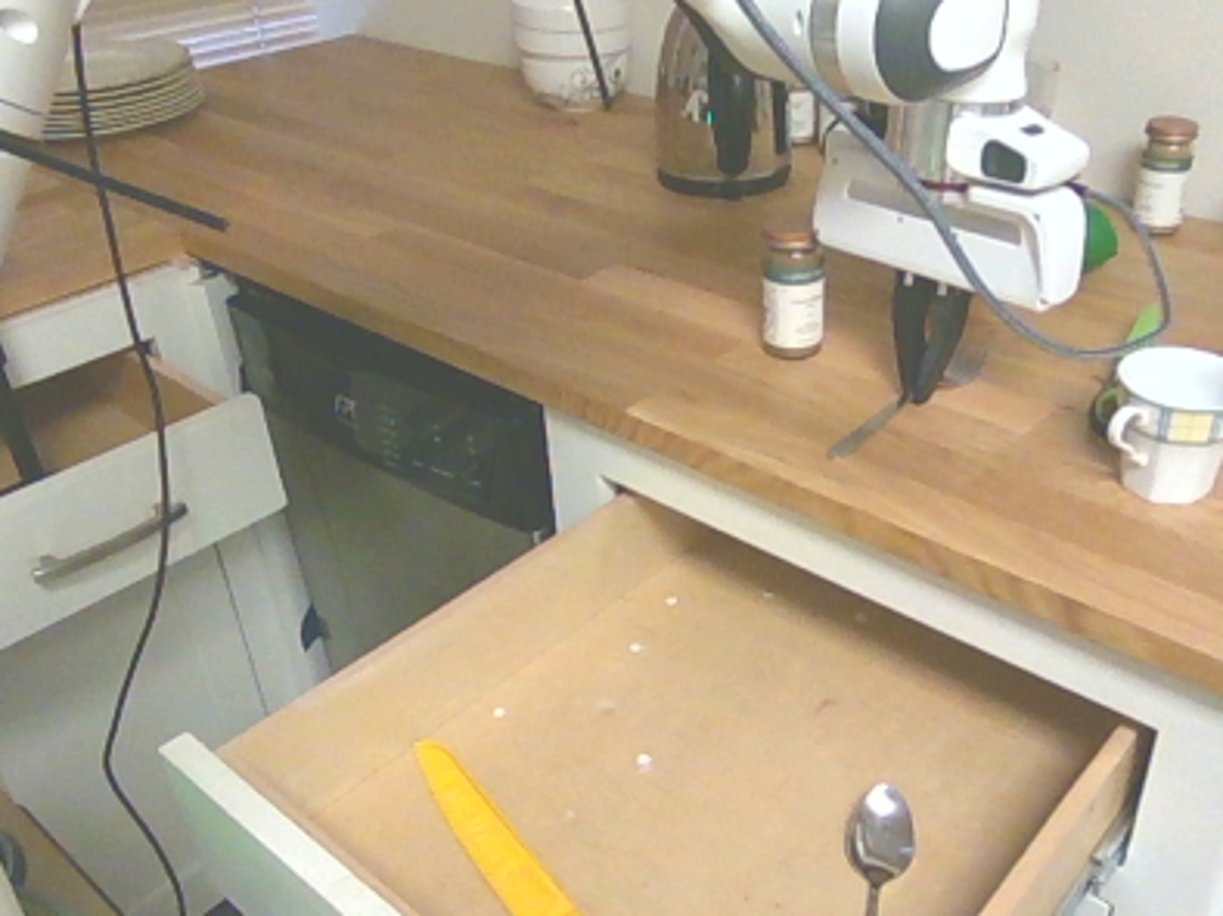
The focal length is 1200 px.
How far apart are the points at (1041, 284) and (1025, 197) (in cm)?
5.6
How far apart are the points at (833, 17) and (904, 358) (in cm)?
27.4
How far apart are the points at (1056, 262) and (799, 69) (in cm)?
19.9
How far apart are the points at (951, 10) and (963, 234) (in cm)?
16.8
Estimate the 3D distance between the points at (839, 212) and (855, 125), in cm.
6.0
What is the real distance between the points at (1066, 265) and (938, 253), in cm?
8.9
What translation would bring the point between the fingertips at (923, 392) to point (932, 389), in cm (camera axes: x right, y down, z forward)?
0.5, -0.2, -1.2
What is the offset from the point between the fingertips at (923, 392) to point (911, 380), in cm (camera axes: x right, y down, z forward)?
-1.1, -0.8, -1.1
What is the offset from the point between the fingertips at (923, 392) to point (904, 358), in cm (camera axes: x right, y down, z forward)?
-1.6, -2.4, -1.3
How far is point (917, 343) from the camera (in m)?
0.85
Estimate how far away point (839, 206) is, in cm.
85.5
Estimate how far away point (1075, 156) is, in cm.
74.5
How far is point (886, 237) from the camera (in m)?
0.83
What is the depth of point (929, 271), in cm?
81.9
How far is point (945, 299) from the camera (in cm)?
82.6
